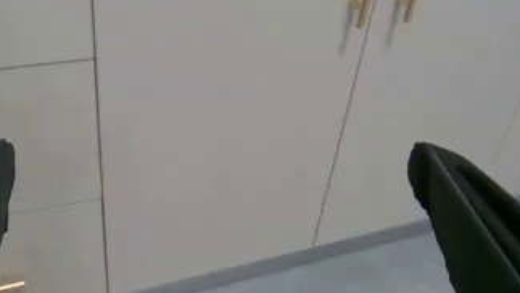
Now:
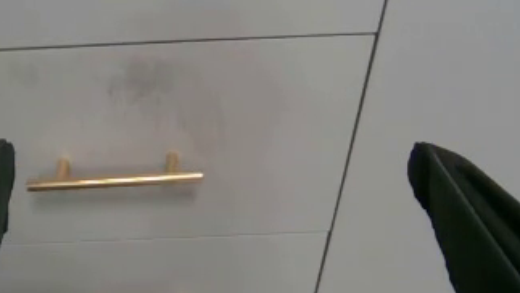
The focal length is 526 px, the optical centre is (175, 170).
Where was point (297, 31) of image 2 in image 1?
[45, 60]
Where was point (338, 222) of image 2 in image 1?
[106, 191]
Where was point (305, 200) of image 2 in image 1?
[79, 176]
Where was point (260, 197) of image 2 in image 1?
[47, 178]
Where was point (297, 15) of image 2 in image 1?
[42, 50]
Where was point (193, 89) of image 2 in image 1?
out of view
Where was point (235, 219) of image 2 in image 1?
[34, 198]
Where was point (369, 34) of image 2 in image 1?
[89, 60]
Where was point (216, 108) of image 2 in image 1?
[4, 115]
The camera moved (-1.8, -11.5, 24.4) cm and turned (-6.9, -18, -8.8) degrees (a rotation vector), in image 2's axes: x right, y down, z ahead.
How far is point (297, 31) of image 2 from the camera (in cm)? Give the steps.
In image 1: (45, 60)
Lens distortion: small
Corrected for the turn = (45, 60) rotated by (6.9, 18, 8.8) degrees = (234, -11)
Parallax in x = 234 - 297 = -63 px
Pixels from centre = 234 - 175 = 59 px
Depth = (focal length * move right - pixels from centre * move ahead) / parallax = (526 * (-1.8) - 59 * 24.4) / (-63) = (-946.8 - 1439.6) / (-63) = -2386.4 / (-63) = 37.9 cm
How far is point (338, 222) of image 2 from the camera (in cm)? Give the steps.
In image 1: (106, 191)
Lens distortion: small
Corrected for the turn = (106, 191) rotated by (6.9, 18, 8.8) degrees = (275, 129)
Parallax in y = 129 - 222 = -93 px
Pixels from centre = 129 - 170 = -41 px
Depth = (focal length * move down - pixels from centre * move ahead) / parallax = (526 * (-11.5) - (-41) * 24.4) / (-93) = (-6049 - (-1000.4)) / (-93) = -5048.6 / (-93) = 54.3 cm
